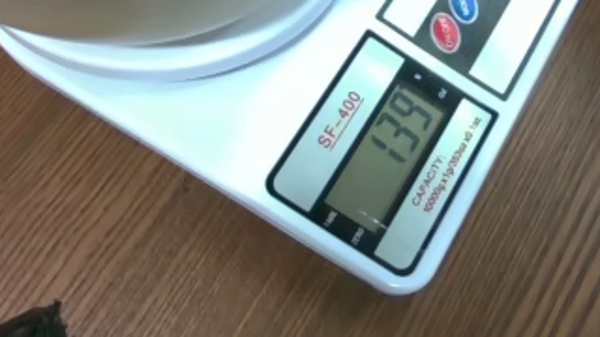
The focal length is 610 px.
Operator: From the camera's point of view, is point [287, 306] more than 400mm away?
Robot: Nope
Operator: If I'm looking through this camera, how far away is point [473, 249]? No need to be exact.
Robot: About 216mm
Operator: What is the distance between the camera and point [293, 317]? No need to be exact.
Robot: About 212mm
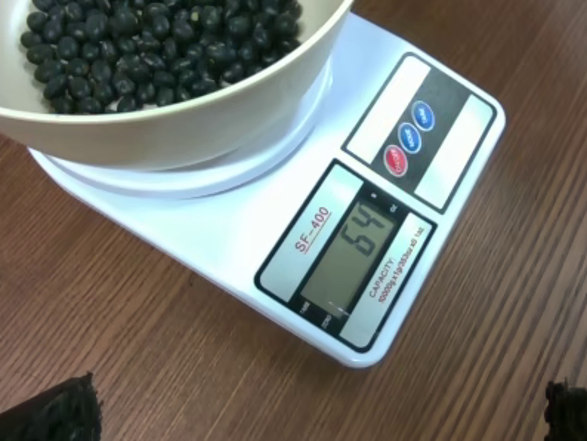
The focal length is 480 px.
Operator: From the camera's point of view, is point [95, 429] more than 120mm away?
Robot: Nope
Operator: If I'm looking through this camera, how far away is point [68, 351]? No need to be exact.
Robot: About 208mm
Operator: What is the distance between the camera and point [370, 36]? No need to be exact.
Robot: About 241mm
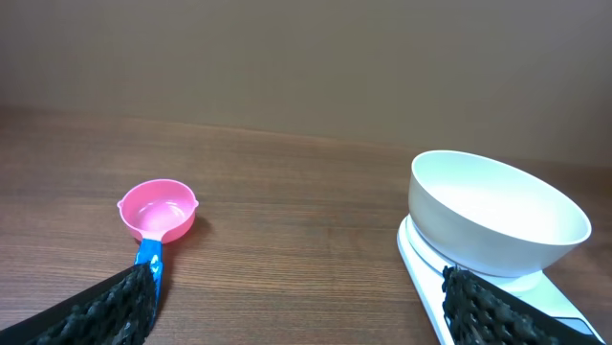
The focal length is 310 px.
Operator: From the camera's point of view, is point [169, 267] more than 420mm away?
Robot: Nope
Operator: If I'm looking through this camera, how far away is point [430, 235]? No need to be exact.
Robot: About 306mm
Operator: What is the distance between the camera and point [78, 171]? No need to be exact.
Robot: About 416mm
